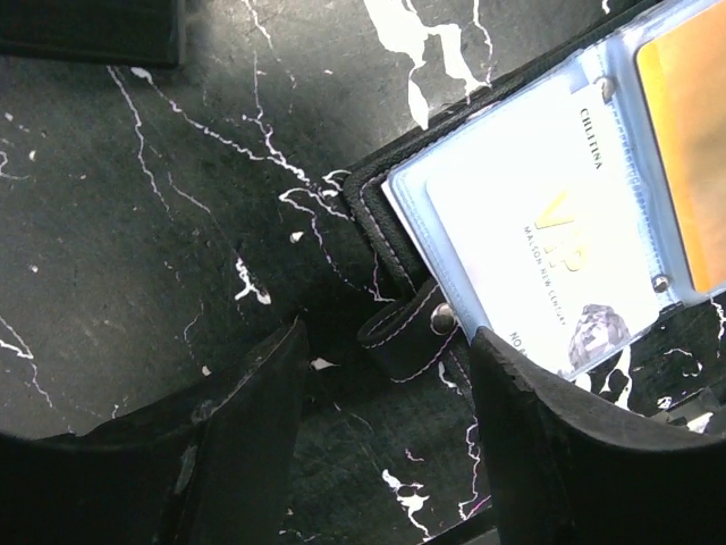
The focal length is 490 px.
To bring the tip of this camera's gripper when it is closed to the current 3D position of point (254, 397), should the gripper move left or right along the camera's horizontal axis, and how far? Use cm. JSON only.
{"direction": "left", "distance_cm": 2.8}

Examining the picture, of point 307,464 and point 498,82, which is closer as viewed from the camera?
point 498,82

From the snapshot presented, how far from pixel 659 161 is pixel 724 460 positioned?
12.3 cm

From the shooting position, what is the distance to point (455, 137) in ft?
0.414

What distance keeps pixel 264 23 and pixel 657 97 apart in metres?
0.105

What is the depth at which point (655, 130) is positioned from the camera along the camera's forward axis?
0.133 meters

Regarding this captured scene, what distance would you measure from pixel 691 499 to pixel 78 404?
15.6cm

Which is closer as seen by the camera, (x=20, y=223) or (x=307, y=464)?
(x=20, y=223)

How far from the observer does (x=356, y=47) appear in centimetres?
12.5

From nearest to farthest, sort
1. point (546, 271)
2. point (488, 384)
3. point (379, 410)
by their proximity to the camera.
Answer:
point (488, 384) < point (546, 271) < point (379, 410)

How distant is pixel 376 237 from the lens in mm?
144

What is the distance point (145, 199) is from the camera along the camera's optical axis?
13.0cm

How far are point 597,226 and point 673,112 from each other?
1.44 inches

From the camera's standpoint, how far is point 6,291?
133 millimetres

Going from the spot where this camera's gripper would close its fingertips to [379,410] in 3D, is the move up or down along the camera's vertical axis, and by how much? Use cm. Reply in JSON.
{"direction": "down", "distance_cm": 2.8}

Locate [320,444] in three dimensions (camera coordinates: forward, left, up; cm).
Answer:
(16.9, 1.4, -5.9)

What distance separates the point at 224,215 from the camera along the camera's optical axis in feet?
0.443

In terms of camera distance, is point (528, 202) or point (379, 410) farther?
point (379, 410)

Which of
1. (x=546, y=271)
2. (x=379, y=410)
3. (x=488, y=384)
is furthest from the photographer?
(x=379, y=410)

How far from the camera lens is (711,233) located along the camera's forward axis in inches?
5.79

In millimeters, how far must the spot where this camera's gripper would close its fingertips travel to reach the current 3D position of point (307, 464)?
58

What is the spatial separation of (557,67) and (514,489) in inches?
4.21

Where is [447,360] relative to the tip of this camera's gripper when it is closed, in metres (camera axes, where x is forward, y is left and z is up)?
(0.015, -0.022, -0.011)

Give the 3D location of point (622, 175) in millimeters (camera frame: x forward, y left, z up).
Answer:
(138, -75, 28)

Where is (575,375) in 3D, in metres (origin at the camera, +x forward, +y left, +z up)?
(0.162, -0.073, -0.035)

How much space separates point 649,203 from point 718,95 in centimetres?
3.4

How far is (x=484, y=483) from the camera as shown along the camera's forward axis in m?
0.189
